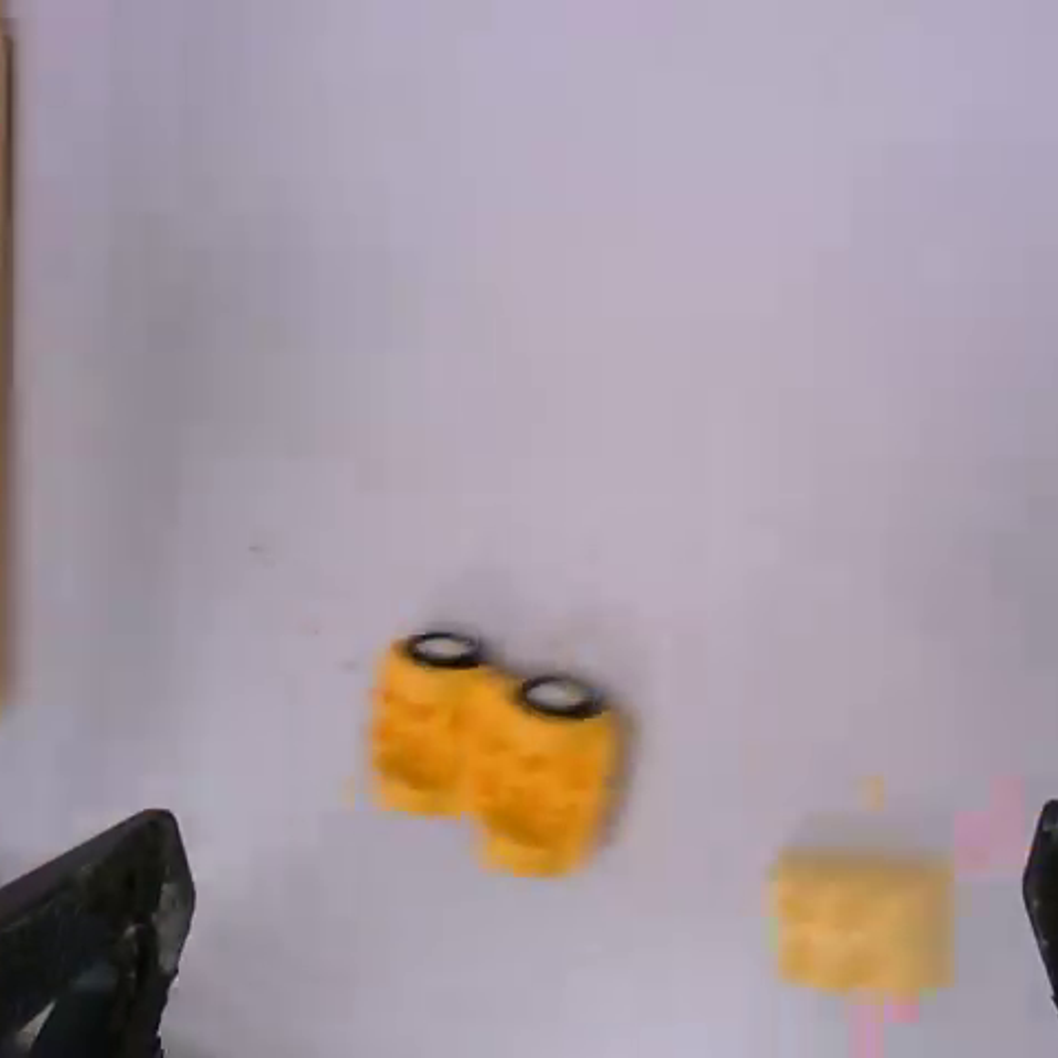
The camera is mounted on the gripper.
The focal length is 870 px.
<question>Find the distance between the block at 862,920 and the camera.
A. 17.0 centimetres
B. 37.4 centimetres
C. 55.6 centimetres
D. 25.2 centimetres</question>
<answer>D</answer>
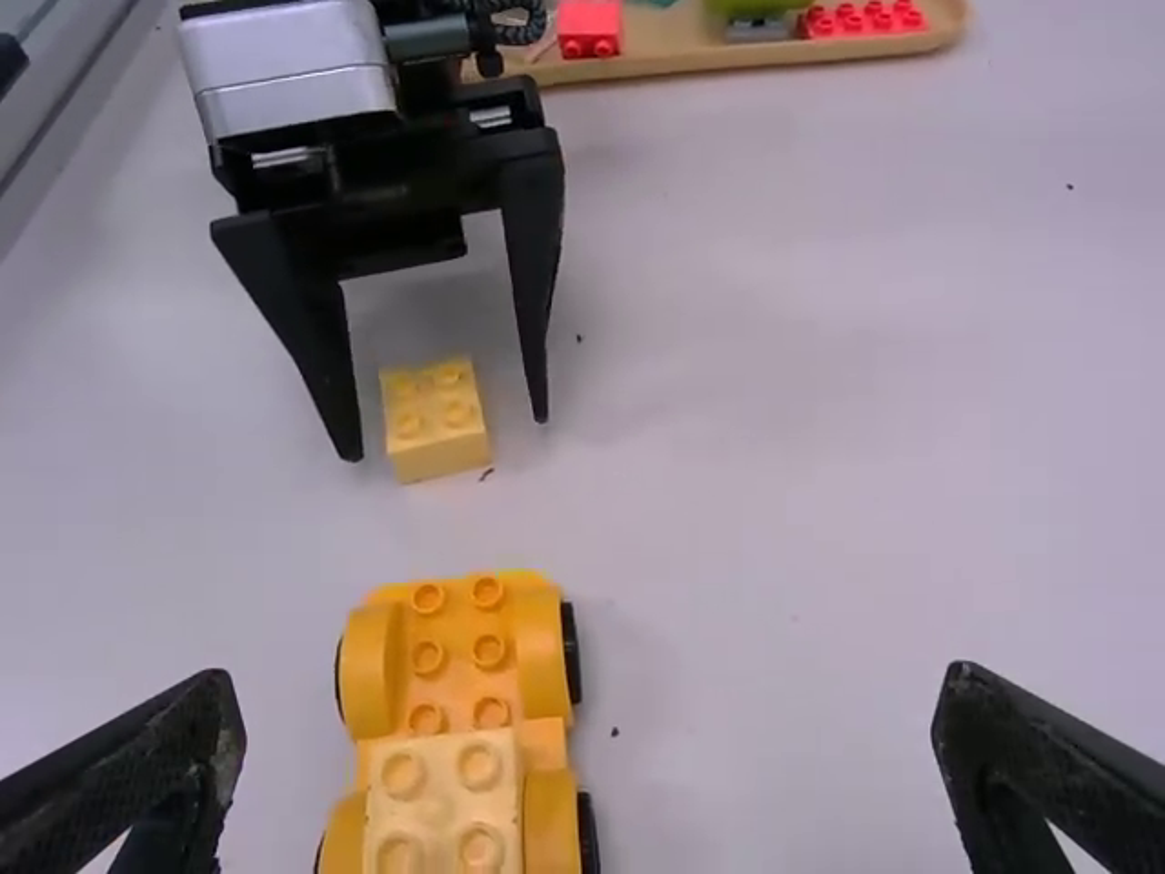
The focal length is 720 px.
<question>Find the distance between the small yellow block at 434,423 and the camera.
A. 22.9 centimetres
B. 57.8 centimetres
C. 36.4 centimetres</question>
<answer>A</answer>
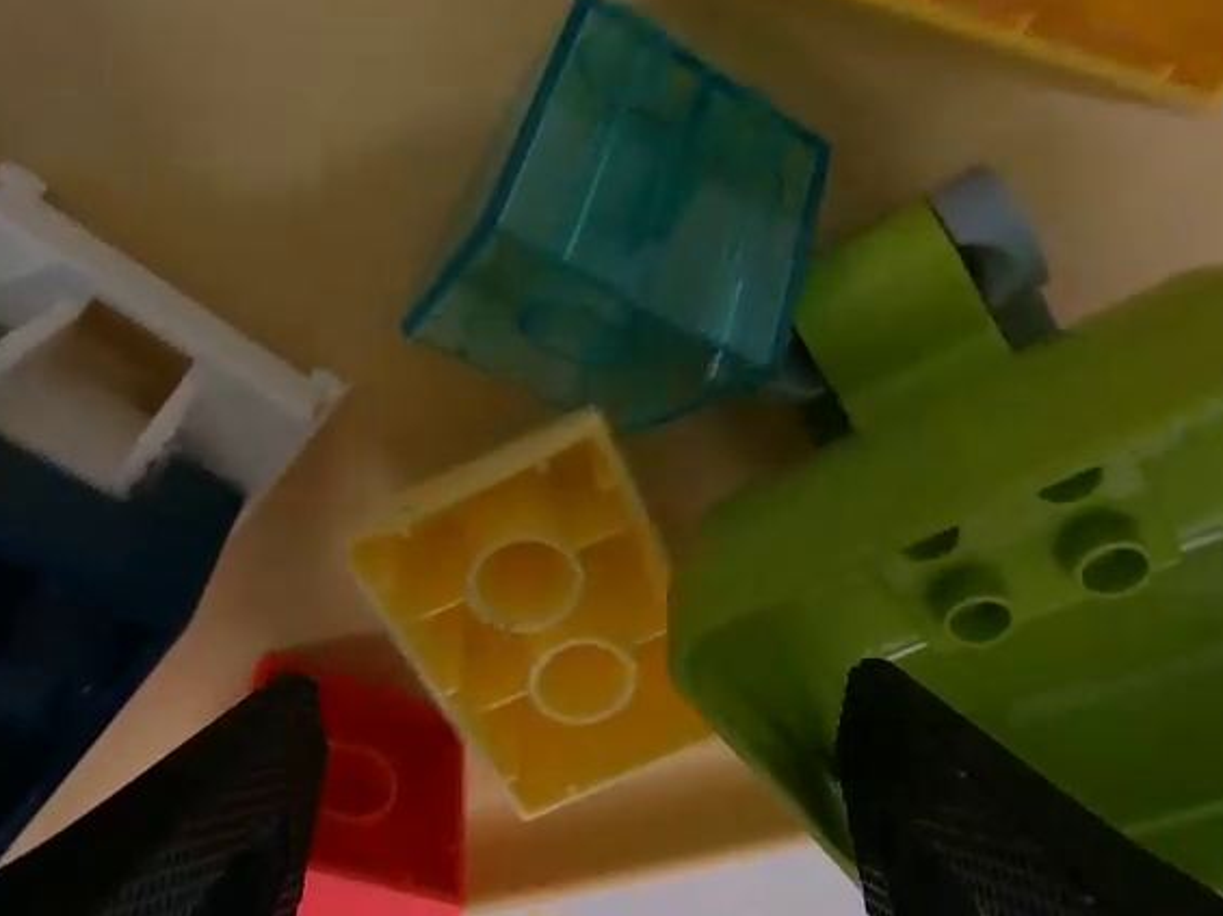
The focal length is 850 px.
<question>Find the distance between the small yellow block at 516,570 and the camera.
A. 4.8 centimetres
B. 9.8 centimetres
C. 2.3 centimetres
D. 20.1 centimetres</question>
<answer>B</answer>
